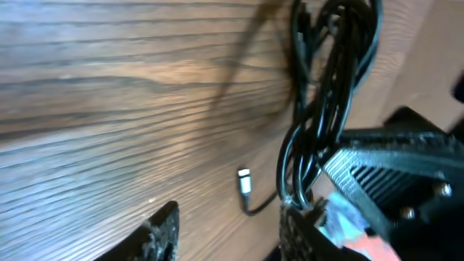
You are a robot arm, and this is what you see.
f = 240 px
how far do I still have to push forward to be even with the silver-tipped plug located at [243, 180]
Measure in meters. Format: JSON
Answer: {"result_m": 0.113}
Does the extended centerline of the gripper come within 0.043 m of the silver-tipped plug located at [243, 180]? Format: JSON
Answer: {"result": false}
